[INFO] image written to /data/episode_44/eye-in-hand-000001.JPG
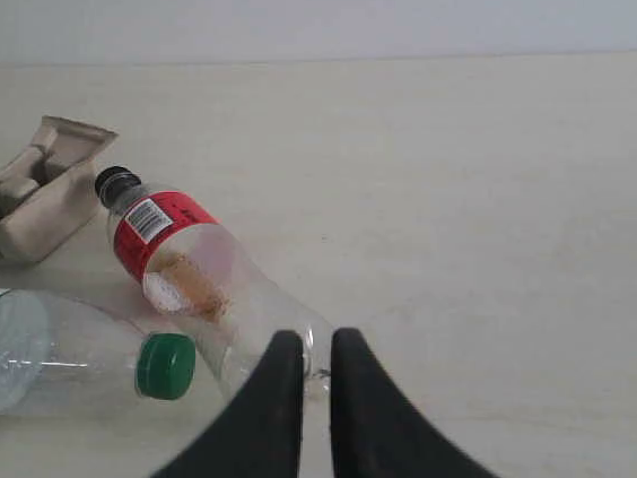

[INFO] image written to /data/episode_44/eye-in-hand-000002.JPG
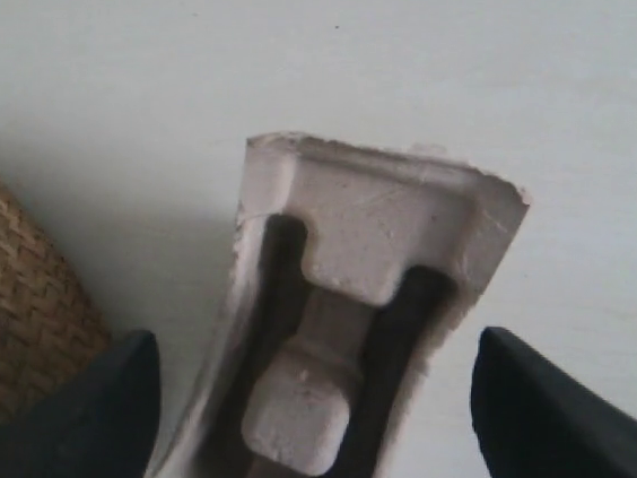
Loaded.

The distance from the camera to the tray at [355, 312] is 14.5 cm.
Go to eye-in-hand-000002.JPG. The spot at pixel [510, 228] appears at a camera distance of 12.8 cm.
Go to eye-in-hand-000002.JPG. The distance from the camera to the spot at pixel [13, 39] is 20.6 cm.
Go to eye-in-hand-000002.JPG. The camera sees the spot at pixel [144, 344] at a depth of 10.8 cm.
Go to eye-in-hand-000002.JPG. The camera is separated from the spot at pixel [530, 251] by 17.6 cm.
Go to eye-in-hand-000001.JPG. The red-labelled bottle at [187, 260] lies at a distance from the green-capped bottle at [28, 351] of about 9.0 cm.
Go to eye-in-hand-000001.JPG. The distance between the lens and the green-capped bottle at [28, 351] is 28.6 cm.
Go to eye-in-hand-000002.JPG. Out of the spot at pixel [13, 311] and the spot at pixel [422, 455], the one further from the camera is the spot at pixel [422, 455].
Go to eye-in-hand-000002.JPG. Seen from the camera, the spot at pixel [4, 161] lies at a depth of 20.7 cm.
